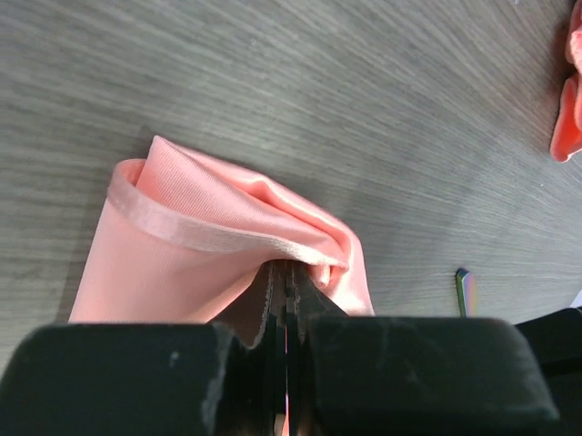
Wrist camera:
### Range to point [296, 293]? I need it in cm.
10.0

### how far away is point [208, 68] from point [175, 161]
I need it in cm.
3.0

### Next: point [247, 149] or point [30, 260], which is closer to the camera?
point [30, 260]

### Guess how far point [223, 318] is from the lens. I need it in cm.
8.5

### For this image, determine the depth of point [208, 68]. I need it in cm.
10.7

